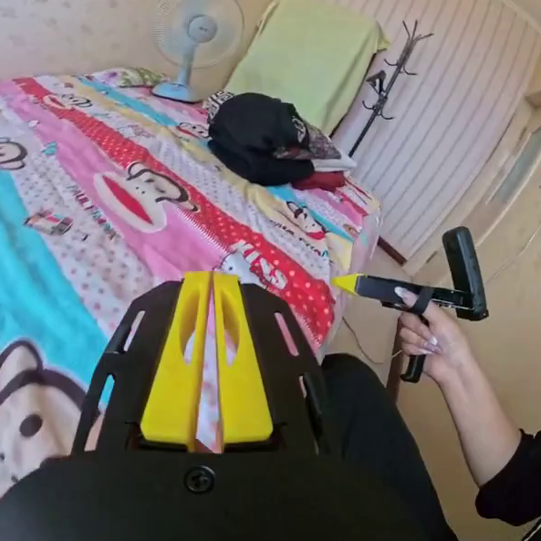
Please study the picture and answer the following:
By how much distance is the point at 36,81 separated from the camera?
2.279 feet

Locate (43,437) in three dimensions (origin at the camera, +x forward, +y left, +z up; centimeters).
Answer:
(13.6, 19.2, -15.2)

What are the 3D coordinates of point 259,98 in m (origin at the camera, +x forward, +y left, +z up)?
(0.743, 0.009, 0.557)

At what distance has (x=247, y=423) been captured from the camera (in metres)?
0.062

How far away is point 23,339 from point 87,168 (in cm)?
43.1

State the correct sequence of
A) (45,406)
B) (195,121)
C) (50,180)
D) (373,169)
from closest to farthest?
1. (45,406)
2. (50,180)
3. (195,121)
4. (373,169)

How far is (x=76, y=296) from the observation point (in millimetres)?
258

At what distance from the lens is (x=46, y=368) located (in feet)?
0.595

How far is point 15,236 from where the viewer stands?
0.256m

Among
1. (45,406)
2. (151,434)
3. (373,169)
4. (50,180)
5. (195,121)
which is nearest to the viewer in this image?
(151,434)

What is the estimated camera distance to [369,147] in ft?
7.274

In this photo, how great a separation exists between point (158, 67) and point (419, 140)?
216.4 centimetres

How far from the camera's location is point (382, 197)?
2369 millimetres

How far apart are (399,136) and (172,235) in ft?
7.905

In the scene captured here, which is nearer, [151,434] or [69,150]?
[151,434]

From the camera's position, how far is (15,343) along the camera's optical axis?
174mm

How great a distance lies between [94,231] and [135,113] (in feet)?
2.415

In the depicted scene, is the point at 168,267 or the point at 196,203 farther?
the point at 196,203

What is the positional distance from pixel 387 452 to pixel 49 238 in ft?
2.049

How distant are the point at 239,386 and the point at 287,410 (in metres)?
0.016

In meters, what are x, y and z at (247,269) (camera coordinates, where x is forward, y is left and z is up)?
(0.439, 0.038, 0.002)

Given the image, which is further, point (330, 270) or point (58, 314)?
point (330, 270)

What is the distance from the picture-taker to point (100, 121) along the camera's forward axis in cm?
62.9
